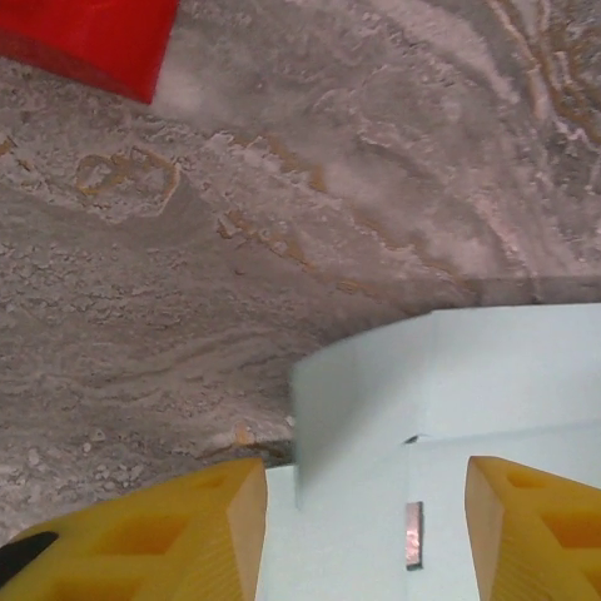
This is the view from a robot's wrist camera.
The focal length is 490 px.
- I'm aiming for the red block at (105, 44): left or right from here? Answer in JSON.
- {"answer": "left"}
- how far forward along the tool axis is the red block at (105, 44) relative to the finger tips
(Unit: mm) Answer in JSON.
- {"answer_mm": 40}
